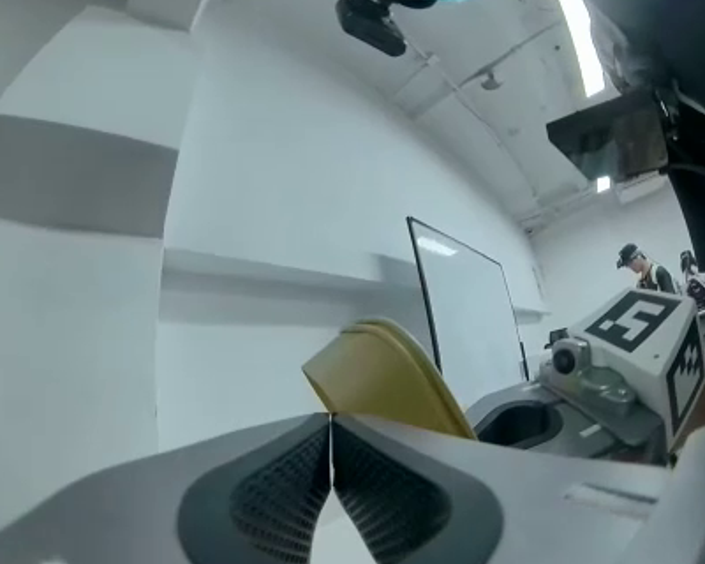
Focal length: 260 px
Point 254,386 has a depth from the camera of 75.3 cm.
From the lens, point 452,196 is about 212.0 cm away.
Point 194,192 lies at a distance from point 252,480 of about 76.2 cm.
